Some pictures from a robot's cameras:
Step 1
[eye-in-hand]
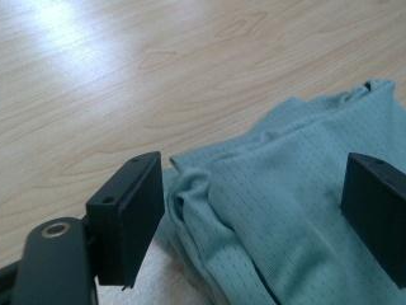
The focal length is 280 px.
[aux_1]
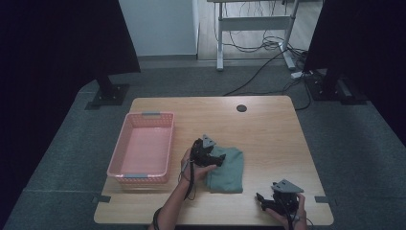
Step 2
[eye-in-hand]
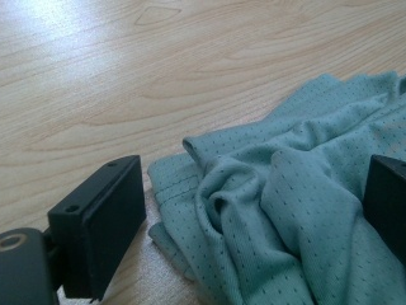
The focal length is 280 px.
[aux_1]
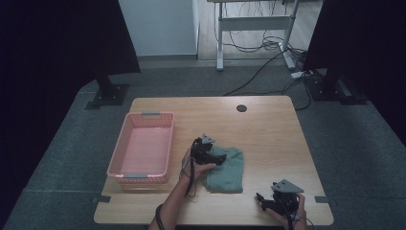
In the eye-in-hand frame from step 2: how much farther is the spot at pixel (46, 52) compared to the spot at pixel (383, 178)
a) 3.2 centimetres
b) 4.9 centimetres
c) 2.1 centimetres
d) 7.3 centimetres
d
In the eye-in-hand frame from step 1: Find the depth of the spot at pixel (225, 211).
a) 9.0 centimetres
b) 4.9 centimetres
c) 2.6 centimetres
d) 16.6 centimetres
a
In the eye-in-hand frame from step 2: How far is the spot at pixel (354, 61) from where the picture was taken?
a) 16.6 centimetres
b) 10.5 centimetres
a
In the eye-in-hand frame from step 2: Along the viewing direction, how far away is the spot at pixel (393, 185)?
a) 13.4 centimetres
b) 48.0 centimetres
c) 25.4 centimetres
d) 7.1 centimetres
d
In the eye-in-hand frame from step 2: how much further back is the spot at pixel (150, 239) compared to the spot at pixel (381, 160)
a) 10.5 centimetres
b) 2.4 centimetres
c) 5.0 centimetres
b
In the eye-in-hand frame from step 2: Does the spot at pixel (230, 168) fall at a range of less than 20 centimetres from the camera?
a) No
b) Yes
b
